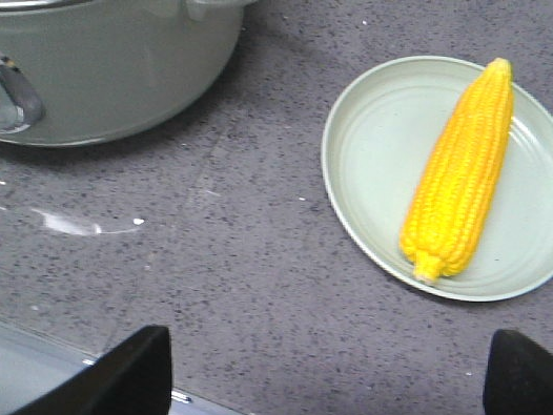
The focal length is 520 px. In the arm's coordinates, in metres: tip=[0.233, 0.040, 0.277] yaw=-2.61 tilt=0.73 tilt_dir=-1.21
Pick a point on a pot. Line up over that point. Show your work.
Pot: at (95, 70)
Where the gripper would land: (272, 402)
Error right in the picture ≈ -0.107 m
Error up in the picture ≈ 0.160 m
Picture right, in the arm's axes = (cos(yaw), sin(yaw)) = (cos(-2.61), sin(-2.61)) = (-0.862, -0.507)
Picture up, in the arm's axes = (-sin(yaw), cos(yaw)) = (0.507, -0.862)
Move = error right × picture right + error up × picture up = -0.107 × (-0.862, -0.507) + 0.160 × (0.507, -0.862) = (0.173, -0.084) m
Goal = tip + move = (0.233, 0.040) + (0.173, -0.084) = (0.406, -0.044) m
Length of the move = √(0.173² + (-0.084)²) = 0.192 m
Already lined up (within 0.02 m)? 0.192 ≥ 0.02, so no
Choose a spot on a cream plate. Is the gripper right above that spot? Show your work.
Cream plate: at (387, 120)
Where the gripper would land: (272, 402)
Error right in the picture ≈ 0.076 m
Error up in the picture ≈ 0.207 m
Picture right, in the arm's axes = (cos(yaw), sin(yaw)) = (cos(-2.61), sin(-2.61)) = (-0.862, -0.507)
Picture up, in the arm's axes = (-sin(yaw), cos(yaw)) = (0.507, -0.862)
Move = error right × picture right + error up × picture up = 0.076 × (-0.862, -0.507) + 0.207 × (0.507, -0.862) = (0.039, -0.217) m
Goal = tip + move = (0.233, 0.040) + (0.039, -0.217) = (0.272, -0.177) m
Length of the move = √(0.039² + (-0.217)²) = 0.220 m
Lined up (within 0.02 m)? 0.220 ≥ 0.02, so no
